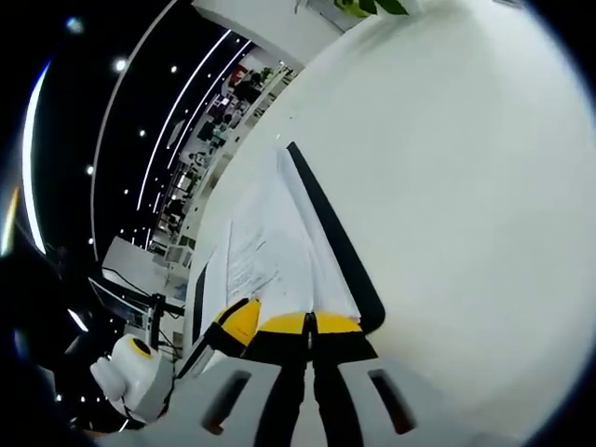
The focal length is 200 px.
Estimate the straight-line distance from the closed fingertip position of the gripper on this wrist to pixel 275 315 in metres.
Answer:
0.047

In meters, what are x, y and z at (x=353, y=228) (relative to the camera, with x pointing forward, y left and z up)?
(0.149, -0.037, 0.000)

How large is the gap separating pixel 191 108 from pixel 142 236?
4.270 m

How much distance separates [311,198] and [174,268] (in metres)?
3.712

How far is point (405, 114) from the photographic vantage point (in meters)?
0.146

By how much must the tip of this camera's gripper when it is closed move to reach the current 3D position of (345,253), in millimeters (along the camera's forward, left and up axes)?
(18, -25, 43)

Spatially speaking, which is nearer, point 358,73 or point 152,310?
point 358,73

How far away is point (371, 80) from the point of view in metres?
0.217

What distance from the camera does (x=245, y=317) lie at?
0.535 feet

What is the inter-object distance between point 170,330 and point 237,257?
2019mm

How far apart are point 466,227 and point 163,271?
190.78 inches

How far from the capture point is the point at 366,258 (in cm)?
12.9

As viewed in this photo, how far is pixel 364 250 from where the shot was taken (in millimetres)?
133

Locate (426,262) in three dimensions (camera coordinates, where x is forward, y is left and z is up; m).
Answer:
(0.095, -0.068, -0.019)

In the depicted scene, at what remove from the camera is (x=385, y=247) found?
121 mm

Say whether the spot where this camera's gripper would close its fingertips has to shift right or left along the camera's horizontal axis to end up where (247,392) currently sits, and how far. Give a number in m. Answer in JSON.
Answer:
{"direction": "left", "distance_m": 0.022}

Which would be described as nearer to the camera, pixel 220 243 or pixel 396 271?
pixel 396 271

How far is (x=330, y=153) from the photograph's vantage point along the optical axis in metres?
0.218

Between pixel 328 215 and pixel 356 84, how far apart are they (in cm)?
24.0

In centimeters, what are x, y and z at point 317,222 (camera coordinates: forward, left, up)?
(17.8, -1.0, 0.6)

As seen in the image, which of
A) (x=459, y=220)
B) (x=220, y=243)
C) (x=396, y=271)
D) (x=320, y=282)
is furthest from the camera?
(x=220, y=243)

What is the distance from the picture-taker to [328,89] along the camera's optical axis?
32.6 centimetres

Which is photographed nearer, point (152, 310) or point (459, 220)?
point (459, 220)

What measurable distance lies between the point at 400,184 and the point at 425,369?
12.1 centimetres

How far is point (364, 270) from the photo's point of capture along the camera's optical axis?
0.411 ft

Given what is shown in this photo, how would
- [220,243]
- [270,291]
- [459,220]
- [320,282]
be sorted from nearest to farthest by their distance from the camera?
[459,220]
[320,282]
[270,291]
[220,243]

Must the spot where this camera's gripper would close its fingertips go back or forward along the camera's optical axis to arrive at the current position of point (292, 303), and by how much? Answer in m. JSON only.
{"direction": "forward", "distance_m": 0.025}
